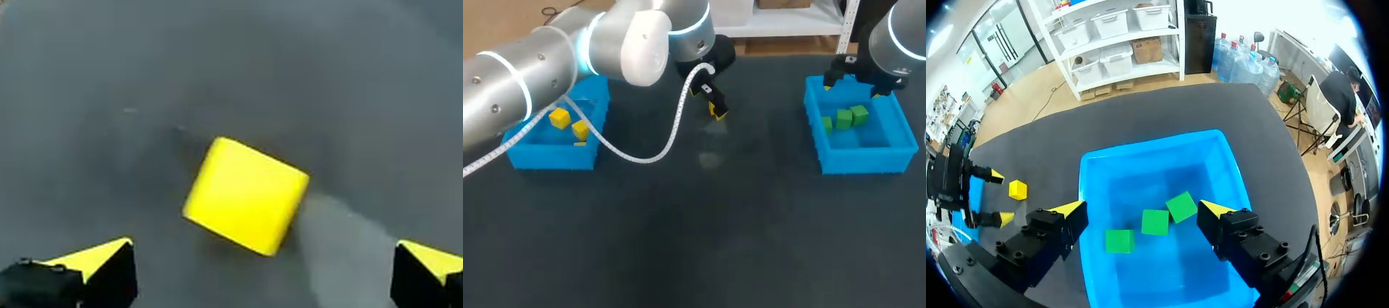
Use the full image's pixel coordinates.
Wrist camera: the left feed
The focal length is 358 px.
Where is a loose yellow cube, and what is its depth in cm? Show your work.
Location: (246, 193)
Opposite edges: (198, 175), (293, 217)
Size in the image = sqrt((293 - 198)^2 + (217 - 175)^2) = 104 px
Physical size: about 3.4 cm
Distance from the camera = focal length * physical size / size in the image = 358 * 3.4 / 104 = 11.7 cm
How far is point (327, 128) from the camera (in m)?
0.15
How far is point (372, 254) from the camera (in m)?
0.13
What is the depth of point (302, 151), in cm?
14.7
